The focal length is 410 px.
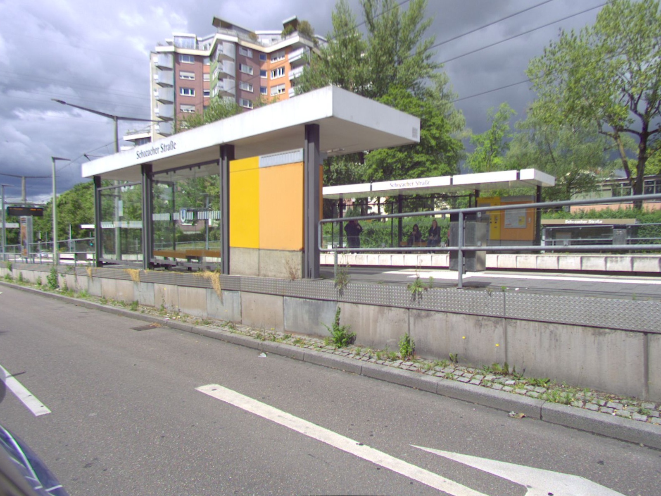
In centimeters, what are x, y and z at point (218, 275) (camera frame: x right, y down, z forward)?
(-212, 52, 795)

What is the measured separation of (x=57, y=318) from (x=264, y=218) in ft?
20.5

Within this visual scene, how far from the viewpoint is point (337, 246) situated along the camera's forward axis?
5.96m

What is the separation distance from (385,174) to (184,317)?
33.1 meters

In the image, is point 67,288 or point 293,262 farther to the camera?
point 67,288

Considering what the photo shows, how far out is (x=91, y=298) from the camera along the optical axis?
12.5m

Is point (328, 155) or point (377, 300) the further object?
point (328, 155)

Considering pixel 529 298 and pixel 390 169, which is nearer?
pixel 529 298

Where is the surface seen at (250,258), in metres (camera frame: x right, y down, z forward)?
(-1.39, 0.19, 7.31)

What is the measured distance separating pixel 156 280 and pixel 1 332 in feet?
9.48

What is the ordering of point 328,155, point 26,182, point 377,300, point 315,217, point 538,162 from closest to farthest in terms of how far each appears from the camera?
point 377,300 → point 315,217 → point 328,155 → point 538,162 → point 26,182

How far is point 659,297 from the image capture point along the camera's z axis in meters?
3.44

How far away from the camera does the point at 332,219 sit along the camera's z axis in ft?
19.7

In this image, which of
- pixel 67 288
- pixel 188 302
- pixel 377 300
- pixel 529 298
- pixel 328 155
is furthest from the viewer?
pixel 67 288

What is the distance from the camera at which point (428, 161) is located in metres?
35.8

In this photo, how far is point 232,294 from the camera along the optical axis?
25.1ft

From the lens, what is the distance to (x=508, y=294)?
4160mm

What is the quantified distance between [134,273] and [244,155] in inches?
174

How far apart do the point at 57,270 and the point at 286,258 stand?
13.1m

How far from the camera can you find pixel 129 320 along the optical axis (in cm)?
923

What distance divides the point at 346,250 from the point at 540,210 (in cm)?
1106

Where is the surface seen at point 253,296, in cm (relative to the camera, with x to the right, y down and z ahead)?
(-134, 83, 723)

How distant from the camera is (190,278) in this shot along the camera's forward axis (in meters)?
8.73
